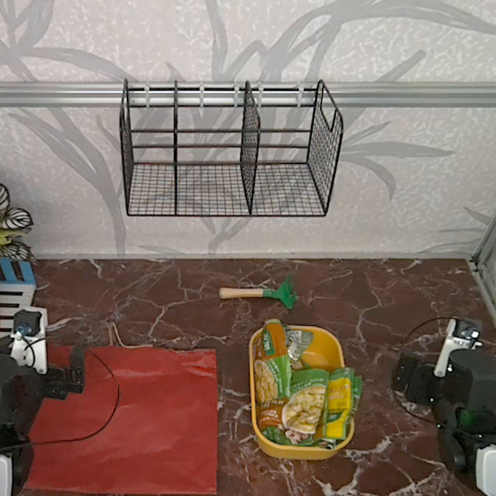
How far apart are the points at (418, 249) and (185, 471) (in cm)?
75.3
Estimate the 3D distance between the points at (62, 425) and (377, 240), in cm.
78.3
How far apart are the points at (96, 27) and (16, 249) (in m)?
0.377
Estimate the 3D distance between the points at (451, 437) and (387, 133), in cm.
59.8
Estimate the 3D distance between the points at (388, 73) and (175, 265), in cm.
55.1
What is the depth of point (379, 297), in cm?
116.8
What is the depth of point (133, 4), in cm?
87.9
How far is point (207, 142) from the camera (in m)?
1.069
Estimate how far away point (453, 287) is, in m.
1.192
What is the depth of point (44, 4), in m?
0.873
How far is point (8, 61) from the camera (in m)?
0.939
